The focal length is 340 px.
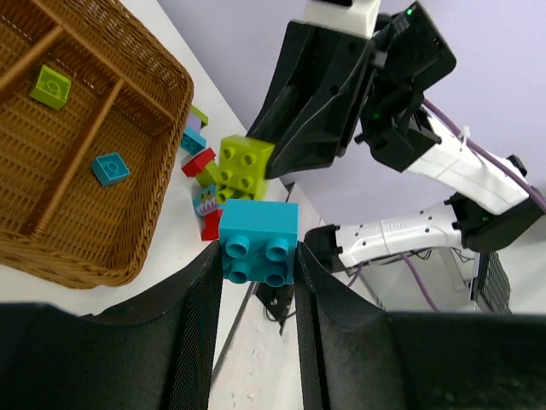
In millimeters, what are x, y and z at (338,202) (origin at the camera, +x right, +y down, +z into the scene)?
(180, -12, 908)

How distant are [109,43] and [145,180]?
0.239 meters

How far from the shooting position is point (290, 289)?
2.168 ft

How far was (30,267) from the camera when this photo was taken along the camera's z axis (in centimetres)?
31.1

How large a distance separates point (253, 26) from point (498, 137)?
57.3 centimetres

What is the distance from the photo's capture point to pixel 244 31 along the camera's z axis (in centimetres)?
70.9

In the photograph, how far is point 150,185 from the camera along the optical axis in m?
0.430

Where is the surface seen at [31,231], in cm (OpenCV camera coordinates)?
(-20.9, 2.1, 28.8)

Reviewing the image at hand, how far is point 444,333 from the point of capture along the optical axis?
0.107 ft

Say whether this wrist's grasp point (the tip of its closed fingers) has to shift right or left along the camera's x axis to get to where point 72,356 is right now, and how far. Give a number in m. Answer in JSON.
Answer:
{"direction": "left", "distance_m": 0.019}

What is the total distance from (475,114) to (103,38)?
0.713 m

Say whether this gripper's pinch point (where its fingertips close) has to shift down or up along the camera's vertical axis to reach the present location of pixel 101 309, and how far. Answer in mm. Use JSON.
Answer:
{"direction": "down", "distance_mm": 96}

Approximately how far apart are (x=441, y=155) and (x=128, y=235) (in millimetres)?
383

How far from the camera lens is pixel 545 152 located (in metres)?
0.704

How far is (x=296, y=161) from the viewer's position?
259 millimetres

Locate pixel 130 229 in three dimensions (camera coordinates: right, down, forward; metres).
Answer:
(-0.169, 0.027, 0.397)

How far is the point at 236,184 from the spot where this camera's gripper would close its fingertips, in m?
0.096

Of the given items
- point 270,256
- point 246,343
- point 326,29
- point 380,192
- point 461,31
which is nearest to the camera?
point 270,256

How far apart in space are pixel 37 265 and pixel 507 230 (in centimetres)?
58.9

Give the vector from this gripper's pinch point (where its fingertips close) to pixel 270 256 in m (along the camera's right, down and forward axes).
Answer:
(0.006, 0.001, -0.020)

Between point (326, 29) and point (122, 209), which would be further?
point (122, 209)

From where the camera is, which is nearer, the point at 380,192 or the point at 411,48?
the point at 411,48

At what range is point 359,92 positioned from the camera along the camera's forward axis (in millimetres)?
271

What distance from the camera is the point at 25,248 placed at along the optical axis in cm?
27.2

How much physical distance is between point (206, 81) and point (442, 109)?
50.7 centimetres

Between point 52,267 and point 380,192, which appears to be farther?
point 380,192

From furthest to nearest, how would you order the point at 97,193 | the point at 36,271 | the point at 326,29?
the point at 97,193 → the point at 36,271 → the point at 326,29
